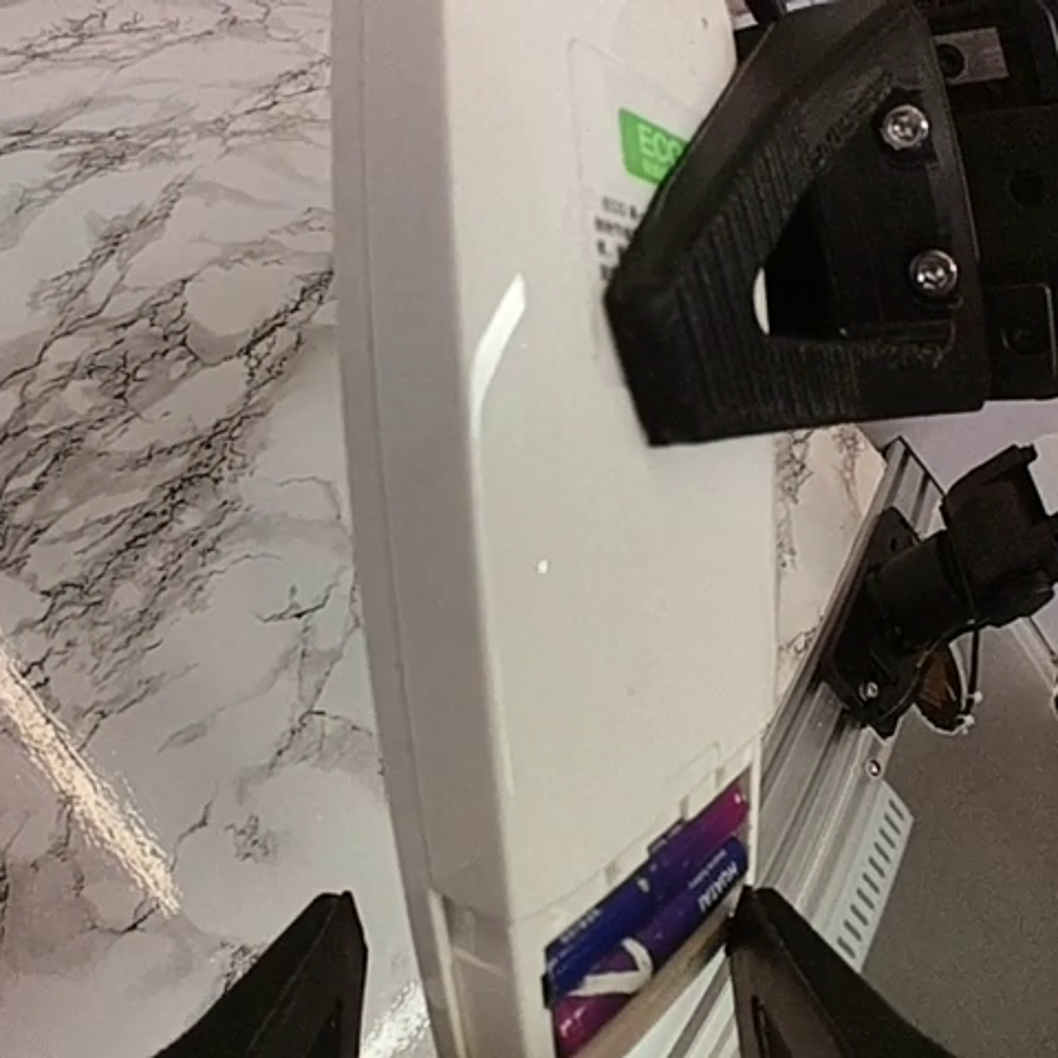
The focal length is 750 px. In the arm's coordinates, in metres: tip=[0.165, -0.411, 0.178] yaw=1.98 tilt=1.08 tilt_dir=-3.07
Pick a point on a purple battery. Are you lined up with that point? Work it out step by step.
Purple battery: at (620, 975)
Spot straight below the gripper: (546, 931)
Gap right in the picture: about -0.003 m
Gap up in the picture: about -0.006 m
Picture right, in the arm's axes = (cos(yaw), sin(yaw)) = (cos(1.98), sin(1.98)) = (-0.398, 0.917)
Picture up, in the arm's axes = (-sin(yaw), cos(yaw)) = (-0.917, -0.398)
Move = gap right * picture right + gap up * picture up = -0.003 * (-0.398, 0.917) + (-0.006) * (-0.917, -0.398) = (0.007, 0.000) m
Target = tip + move = (0.165, -0.411) + (0.007, 0.000) = (0.172, -0.411) m
Length of the move = sqrt(0.007^2 + 0.000^2) = 0.007 m
Lined up (within 0.02 m)? 0.007 < 0.02, so yes
